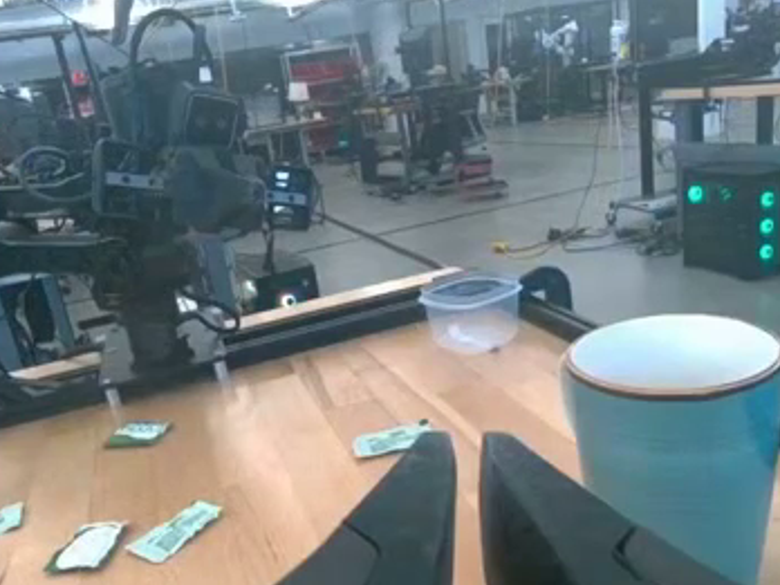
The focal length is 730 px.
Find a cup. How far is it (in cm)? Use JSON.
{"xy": [673, 377], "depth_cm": 30.6}
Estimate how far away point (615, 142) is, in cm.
474.2
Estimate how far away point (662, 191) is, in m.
4.297
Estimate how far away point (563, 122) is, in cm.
498.0
